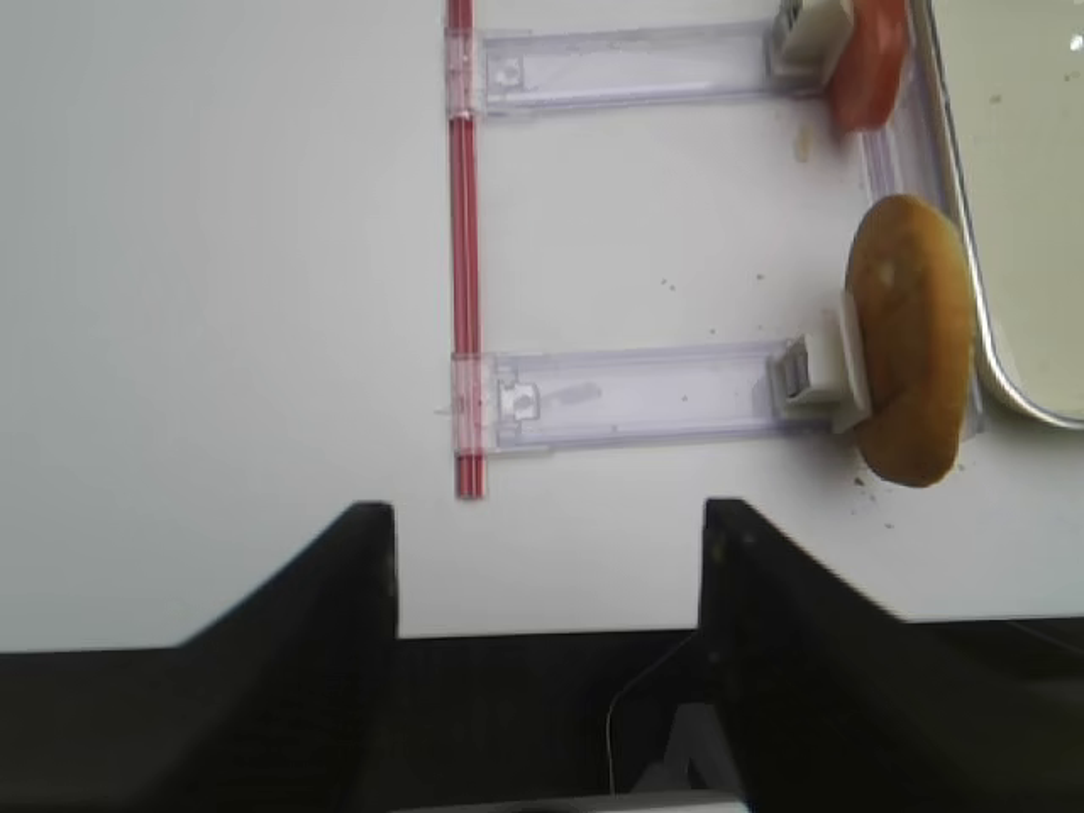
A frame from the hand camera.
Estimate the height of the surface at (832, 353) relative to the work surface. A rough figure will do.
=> Its height is 47 millimetres.
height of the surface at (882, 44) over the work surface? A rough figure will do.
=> It's 58 millimetres up.
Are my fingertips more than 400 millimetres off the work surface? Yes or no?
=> No.
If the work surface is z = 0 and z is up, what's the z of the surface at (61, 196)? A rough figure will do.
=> It's 0 millimetres up.
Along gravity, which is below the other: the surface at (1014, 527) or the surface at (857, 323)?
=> The surface at (1014, 527) is lower.
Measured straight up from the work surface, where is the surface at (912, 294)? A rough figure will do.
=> Its height is 84 millimetres.
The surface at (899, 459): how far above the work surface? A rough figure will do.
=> Its height is 57 millimetres.
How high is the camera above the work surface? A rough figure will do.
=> The camera is at 309 millimetres.
